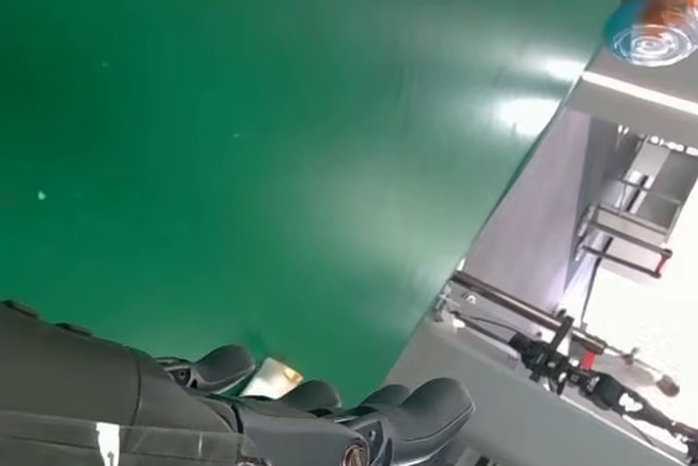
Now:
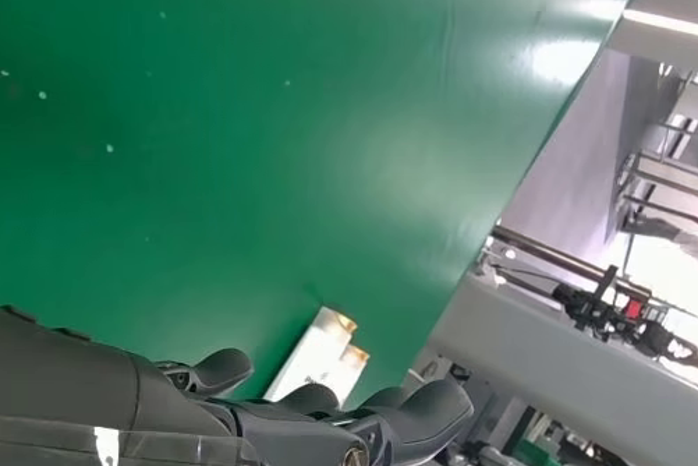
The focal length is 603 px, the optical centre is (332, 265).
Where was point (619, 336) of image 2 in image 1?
[573, 387]
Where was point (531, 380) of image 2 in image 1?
[485, 429]
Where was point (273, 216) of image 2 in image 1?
[218, 267]
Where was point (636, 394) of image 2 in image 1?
[587, 447]
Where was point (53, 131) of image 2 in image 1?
out of view
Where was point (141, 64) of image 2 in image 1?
[80, 112]
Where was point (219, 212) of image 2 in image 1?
[159, 262]
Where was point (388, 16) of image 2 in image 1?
[344, 72]
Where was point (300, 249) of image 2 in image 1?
[245, 299]
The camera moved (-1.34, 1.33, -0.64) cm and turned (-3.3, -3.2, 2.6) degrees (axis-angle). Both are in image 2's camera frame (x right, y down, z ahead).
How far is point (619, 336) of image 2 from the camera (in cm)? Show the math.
In image 1: (573, 387)
Lens distortion: small
Without the rotation = (573, 387) rotated by (3.3, 3.2, -2.6) degrees = (615, 342)
Disparity in y = 342 − 336 = 6 px, too small to triangulate
Estimated depth ≈ 126.2 cm
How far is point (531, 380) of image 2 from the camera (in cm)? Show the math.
In image 1: (485, 429)
Lens distortion: small
Without the rotation = (485, 429) rotated by (3.3, 3.2, -2.6) degrees = (526, 387)
Disparity in y = 387 − 380 = 7 px, too small to triangulate
Estimated depth ≈ 115.4 cm
